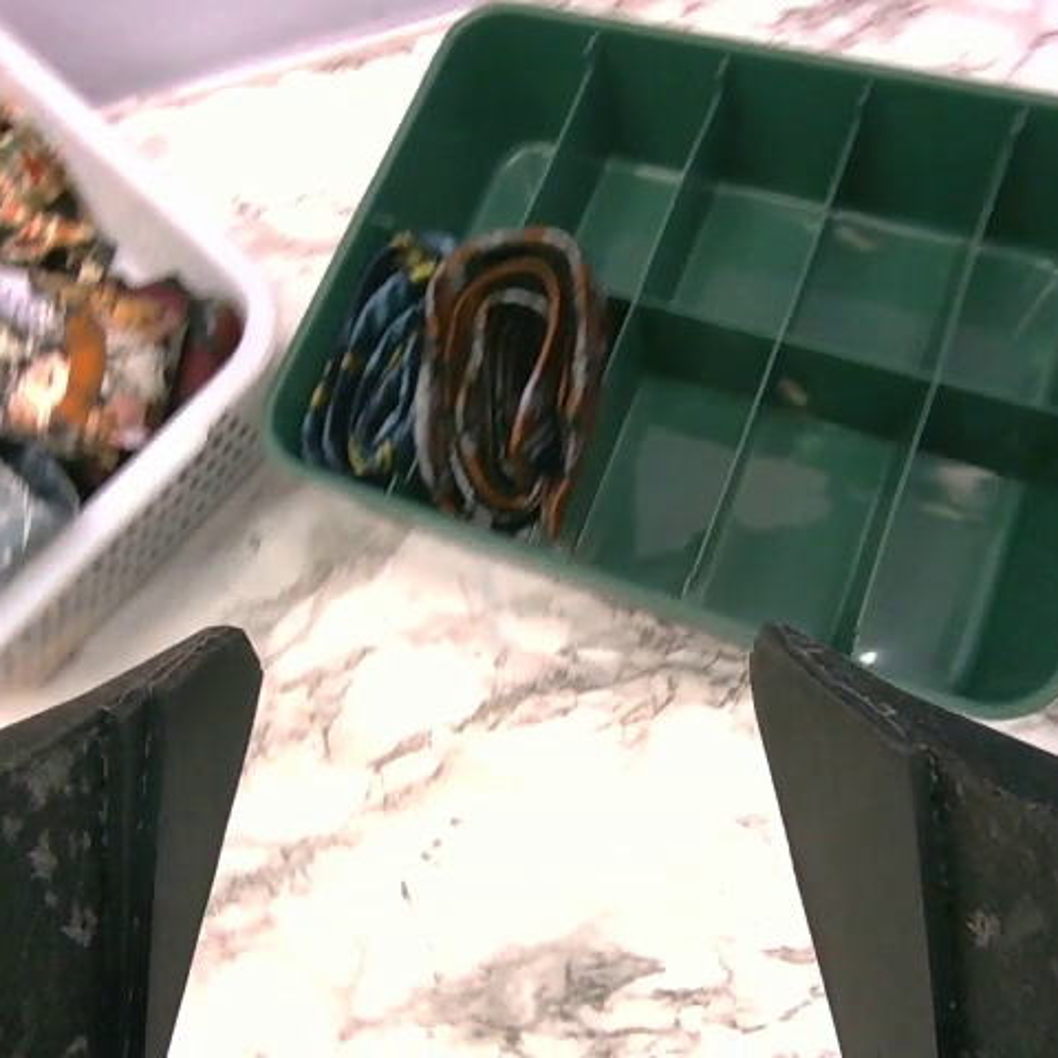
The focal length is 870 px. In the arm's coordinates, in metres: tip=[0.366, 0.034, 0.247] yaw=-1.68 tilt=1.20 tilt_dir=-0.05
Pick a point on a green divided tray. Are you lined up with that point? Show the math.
Green divided tray: at (889, 285)
Spot straight below the gripper: (617, 756)
Gap right in the image: about 0.137 m
Gap up in the image: about 0.208 m
Image right, in the arm's axes = (cos(yaw), sin(yaw)) = (cos(-1.68), sin(-1.68)) = (-0.109, -0.994)
Image up, in the arm's axes = (-sin(yaw), cos(yaw)) = (0.994, -0.109)
Move = gap right * image right + gap up * image up = 0.137 * (-0.109, -0.994) + 0.208 * (0.994, -0.109) = (0.192, -0.159) m
Goal = tip + move = (0.366, 0.034) + (0.192, -0.159) = (0.558, -0.125) m
Length of the move = sqrt(0.192^2 + (-0.159)^2) = 0.249 m
Lined up (within 0.02 m)? 0.249 >= 0.02, so no
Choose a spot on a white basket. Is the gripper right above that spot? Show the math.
White basket: at (203, 452)
Spot straight below the gripper: (617, 756)
Gap right in the image: about -0.160 m
Gap up in the image: about 0.120 m
Image right, in the arm's axes = (cos(yaw), sin(yaw)) = (cos(-1.68), sin(-1.68)) = (-0.109, -0.994)
Image up, in the arm's axes = (-sin(yaw), cos(yaw)) = (0.994, -0.109)
Move = gap right * image right + gap up * image up = -0.160 * (-0.109, -0.994) + 0.120 * (0.994, -0.109) = (0.137, 0.146) m
Goal = tip + move = (0.366, 0.034) + (0.137, 0.146) = (0.503, 0.180) m
Length of the move = sqrt(0.137^2 + 0.146^2) = 0.200 m
Lined up (within 0.02 m)? 0.200 >= 0.02, so no
